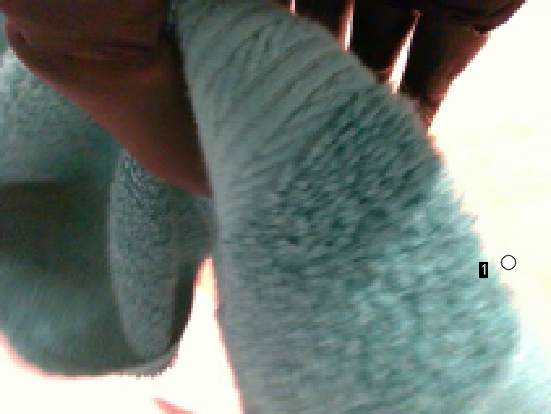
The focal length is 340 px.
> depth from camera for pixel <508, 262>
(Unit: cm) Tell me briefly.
I'd say 52.2 cm.
